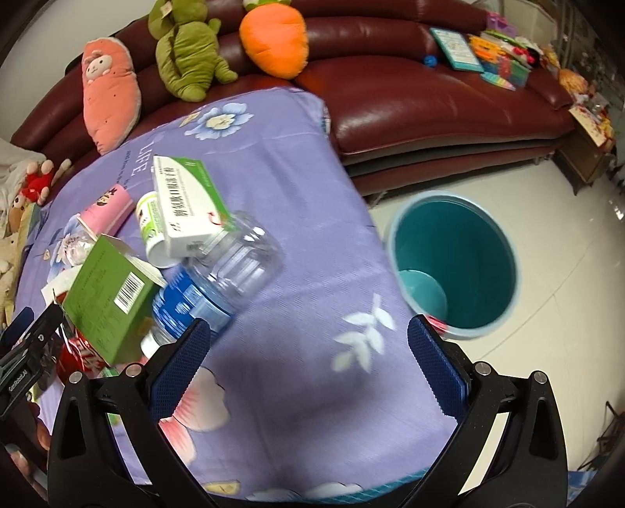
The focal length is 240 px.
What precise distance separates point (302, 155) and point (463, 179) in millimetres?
963

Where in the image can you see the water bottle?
[223, 274]

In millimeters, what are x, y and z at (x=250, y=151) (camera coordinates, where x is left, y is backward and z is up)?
(87, -331, 151)

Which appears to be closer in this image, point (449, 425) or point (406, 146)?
point (449, 425)

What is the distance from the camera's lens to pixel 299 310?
8.43 inches

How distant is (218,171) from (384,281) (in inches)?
10.47

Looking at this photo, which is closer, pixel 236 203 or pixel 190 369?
pixel 190 369

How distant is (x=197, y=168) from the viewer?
10.64 inches

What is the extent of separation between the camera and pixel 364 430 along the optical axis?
157 mm

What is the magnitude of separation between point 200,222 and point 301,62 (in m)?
0.78

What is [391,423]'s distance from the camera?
0.516 ft

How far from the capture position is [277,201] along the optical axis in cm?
27.7

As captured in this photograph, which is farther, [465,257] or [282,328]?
[465,257]

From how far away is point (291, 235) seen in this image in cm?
25.3

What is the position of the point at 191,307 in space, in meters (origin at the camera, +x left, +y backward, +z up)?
(0.089, -0.163, -0.042)

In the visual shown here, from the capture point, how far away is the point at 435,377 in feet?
0.25

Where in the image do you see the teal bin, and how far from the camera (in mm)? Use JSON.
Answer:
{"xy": [457, 266], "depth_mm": 433}

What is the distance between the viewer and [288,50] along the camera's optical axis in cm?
60.0

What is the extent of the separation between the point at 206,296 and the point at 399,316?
0.17 metres
